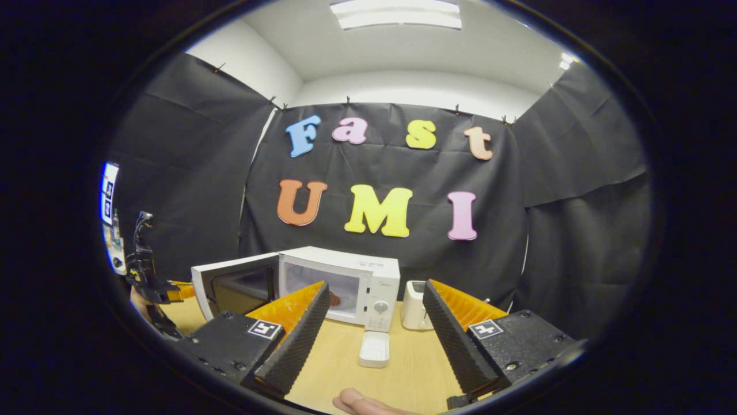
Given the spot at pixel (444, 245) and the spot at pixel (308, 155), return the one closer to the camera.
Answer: the spot at pixel (444, 245)
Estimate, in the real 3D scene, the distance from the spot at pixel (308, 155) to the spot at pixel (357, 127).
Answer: about 15.4 in
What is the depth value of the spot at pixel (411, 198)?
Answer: about 39.6 in
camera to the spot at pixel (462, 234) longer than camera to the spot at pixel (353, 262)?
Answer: yes
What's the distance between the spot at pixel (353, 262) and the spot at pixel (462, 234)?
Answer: about 24.8 in
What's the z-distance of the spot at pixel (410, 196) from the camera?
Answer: about 39.7 in
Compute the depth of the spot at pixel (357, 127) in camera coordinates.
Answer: about 44.3 in
